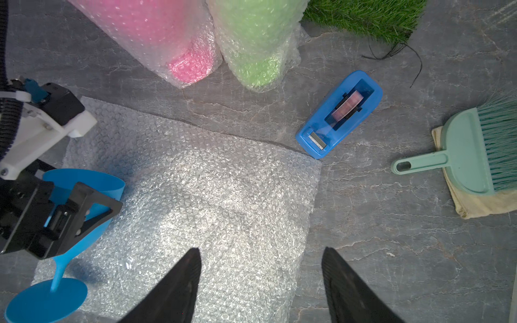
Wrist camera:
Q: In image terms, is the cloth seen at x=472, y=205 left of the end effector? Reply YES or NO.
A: NO
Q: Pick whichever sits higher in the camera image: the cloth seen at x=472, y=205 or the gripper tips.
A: In the camera image, the cloth seen at x=472, y=205 appears higher than the gripper tips.
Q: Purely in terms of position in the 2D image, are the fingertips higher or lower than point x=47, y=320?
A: In the 2D image, the fingertips appear higher than point x=47, y=320.
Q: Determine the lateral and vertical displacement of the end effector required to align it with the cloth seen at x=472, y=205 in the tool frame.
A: It's 12.2in to the right and 3.6in down.
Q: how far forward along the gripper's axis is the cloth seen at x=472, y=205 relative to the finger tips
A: About 5.8in along the axis.
